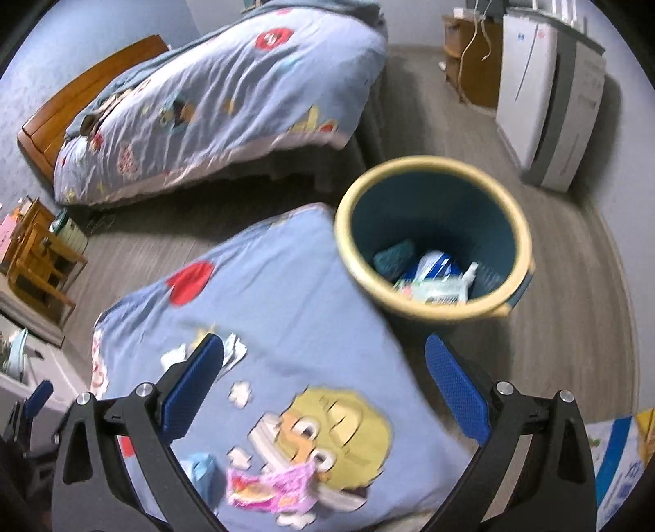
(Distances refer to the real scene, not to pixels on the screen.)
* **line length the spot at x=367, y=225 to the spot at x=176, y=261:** 0.652 m
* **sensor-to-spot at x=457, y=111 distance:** 0.923 m
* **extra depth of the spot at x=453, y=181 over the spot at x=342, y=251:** 0.057 m
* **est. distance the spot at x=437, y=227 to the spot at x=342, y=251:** 0.251 m
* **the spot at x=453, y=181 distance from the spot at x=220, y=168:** 0.480 m
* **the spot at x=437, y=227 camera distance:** 0.438 m
